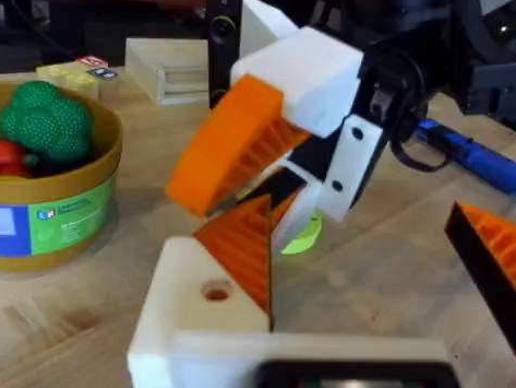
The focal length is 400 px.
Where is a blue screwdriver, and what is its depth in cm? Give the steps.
Pixel: (503, 173)
Edge pixels: (474, 172), (487, 147)
Apparent span = sqrt((487 - 474)^2 + (172 - 147)^2) = 28 px
Actual span ≈ 4.6 cm
Depth = focal length * actual span / apparent span = 400 * 4.6 / 28 = 65.7 cm
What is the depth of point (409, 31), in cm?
21.5
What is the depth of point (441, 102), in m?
0.93
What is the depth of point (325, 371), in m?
0.08
